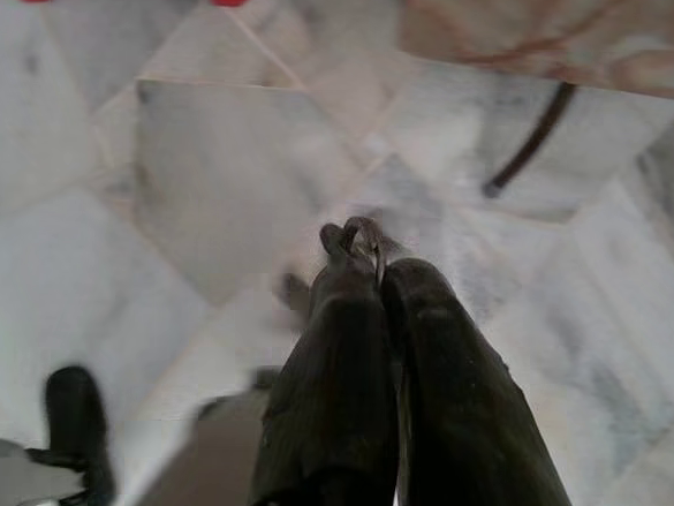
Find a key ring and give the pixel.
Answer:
(364, 233)

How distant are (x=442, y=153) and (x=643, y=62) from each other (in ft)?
1.005

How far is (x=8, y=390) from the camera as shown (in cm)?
61.5

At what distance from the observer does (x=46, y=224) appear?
0.636m

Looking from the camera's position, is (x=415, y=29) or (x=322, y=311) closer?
(x=322, y=311)

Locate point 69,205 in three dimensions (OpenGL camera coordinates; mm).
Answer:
(-365, 65, -639)

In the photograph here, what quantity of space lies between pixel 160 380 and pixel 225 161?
0.309 meters

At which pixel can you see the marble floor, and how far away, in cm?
(195, 173), 65.0 cm

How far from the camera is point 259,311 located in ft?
2.088

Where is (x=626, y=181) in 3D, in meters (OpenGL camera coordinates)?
(0.433, 0.107, -0.686)

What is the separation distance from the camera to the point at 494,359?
0.065m

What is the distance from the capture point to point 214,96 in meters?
0.662

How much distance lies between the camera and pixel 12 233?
63.3 centimetres

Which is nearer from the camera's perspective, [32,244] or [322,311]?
[322,311]

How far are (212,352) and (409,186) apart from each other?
1.167ft

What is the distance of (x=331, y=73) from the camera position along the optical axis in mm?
674

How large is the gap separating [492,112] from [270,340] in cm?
45.8

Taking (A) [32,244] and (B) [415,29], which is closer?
(B) [415,29]

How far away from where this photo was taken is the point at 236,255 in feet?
2.107
